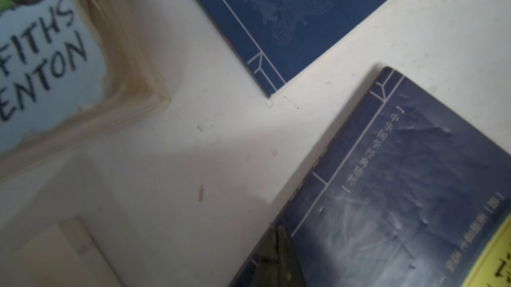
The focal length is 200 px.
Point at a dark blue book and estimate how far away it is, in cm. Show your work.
Location: (392, 216)
Endpoints: (320, 159), (469, 271)
Apparent size = √((469 - 320)² + (271 - 159)²) = 186 px
Actual size ≈ 8.7 cm
Distance = focal length × actual size / apparent size = 200 × 8.7 / 186 = 9.4 cm
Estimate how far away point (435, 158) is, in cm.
9.9
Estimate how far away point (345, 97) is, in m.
0.11
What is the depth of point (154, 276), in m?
0.11
